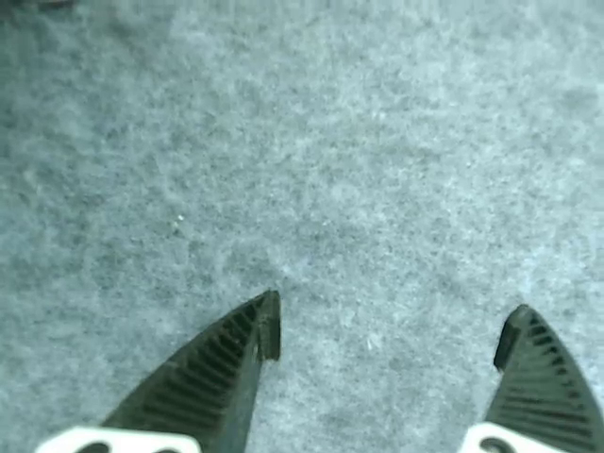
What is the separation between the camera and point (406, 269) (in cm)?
13.2

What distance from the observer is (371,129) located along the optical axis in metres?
0.130

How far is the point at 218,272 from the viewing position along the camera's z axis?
126mm

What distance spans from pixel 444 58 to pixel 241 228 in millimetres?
81

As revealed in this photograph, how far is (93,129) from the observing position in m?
0.123

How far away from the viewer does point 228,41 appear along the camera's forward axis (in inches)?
4.99

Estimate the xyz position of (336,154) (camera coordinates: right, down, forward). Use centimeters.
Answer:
(0.7, -2.2, 13.0)

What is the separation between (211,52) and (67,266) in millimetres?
74

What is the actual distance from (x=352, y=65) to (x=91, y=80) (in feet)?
0.250

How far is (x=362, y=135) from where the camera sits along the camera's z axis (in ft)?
0.428

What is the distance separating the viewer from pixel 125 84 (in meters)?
0.124

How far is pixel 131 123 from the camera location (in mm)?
124

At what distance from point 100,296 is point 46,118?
5.3 centimetres

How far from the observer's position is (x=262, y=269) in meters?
0.127

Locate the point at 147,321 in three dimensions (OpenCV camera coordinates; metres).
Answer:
(-0.048, 0.028, 0.123)

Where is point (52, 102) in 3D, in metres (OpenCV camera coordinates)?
(-0.074, -0.035, 0.122)

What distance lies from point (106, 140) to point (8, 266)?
44mm
